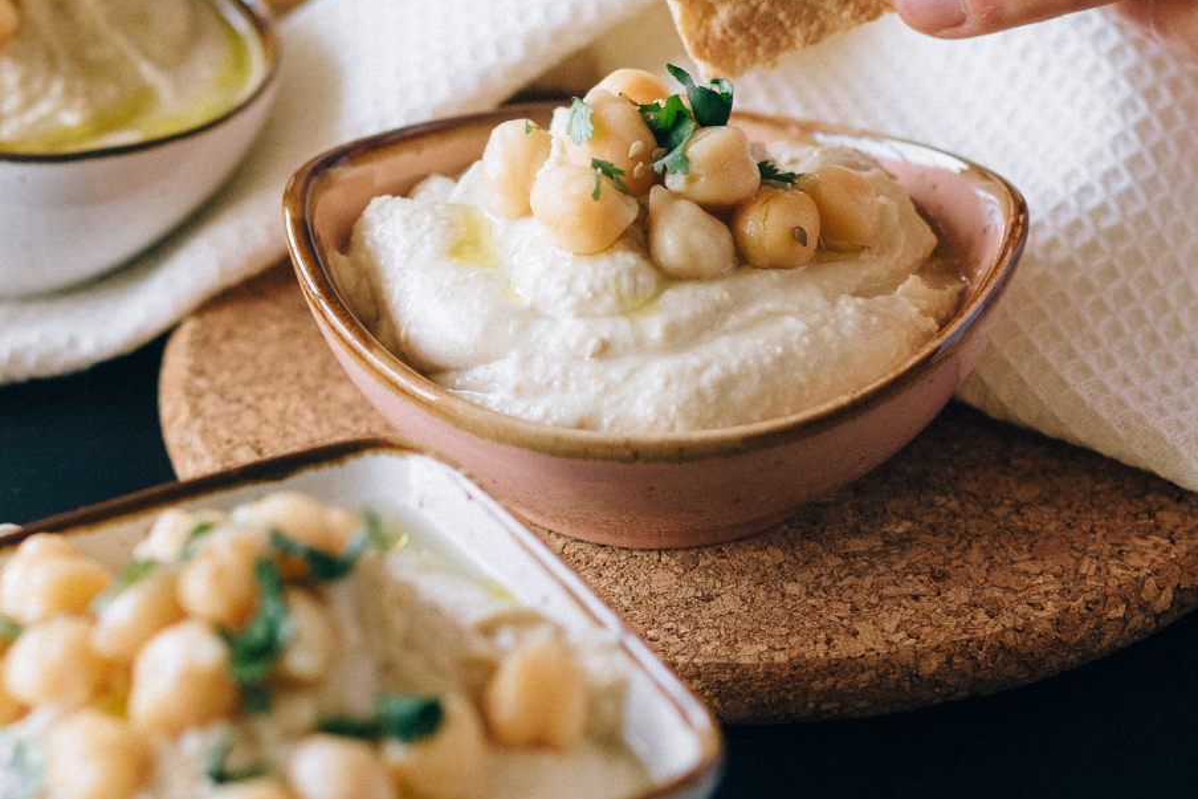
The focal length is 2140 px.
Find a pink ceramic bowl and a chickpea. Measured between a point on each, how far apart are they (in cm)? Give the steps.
Pink ceramic bowl: at (656, 465), depth ≈ 31.4 cm
Chickpea: at (301, 521), depth ≈ 25.8 cm
Gap in the image plane ≈ 4.1 cm
Depth gap = 31.4 - 25.8 = 5.6 cm
Straight-line distance = sqrt(gap in the image plane^2 + depth gap^2) = sqrt(4.1^2 + 5.6^2) = 6.9 cm
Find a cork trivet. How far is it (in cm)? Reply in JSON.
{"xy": [811, 583], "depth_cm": 34.2}
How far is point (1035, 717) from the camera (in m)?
0.329
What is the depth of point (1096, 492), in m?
0.367
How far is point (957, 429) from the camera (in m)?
0.382
